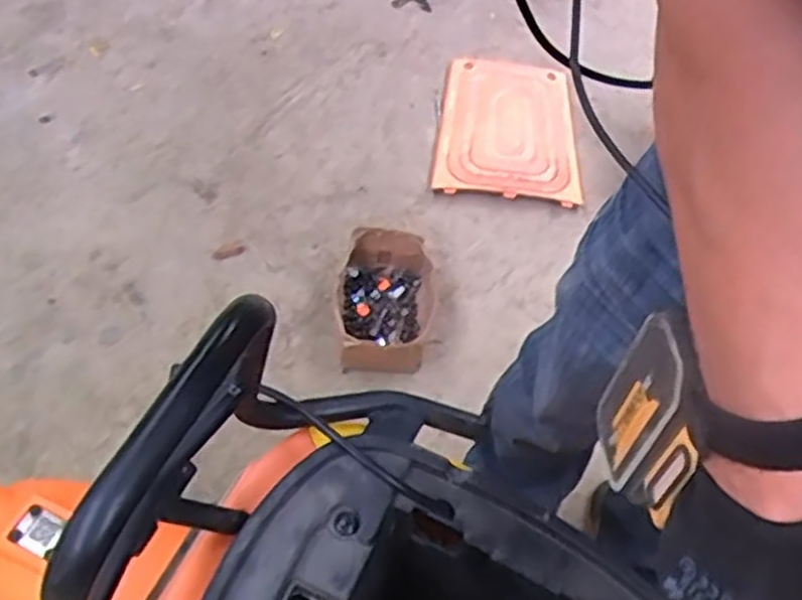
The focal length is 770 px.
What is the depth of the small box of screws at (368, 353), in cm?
126.7
